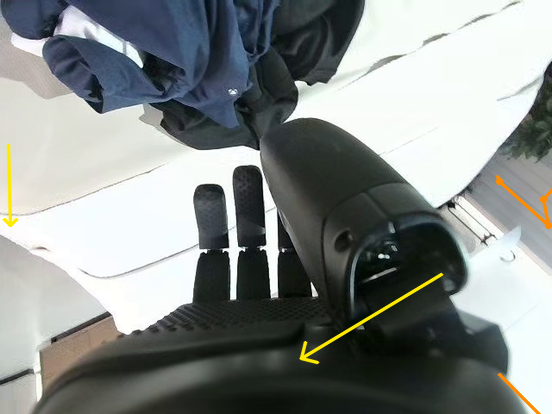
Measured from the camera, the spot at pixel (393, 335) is 4.8 cm away.
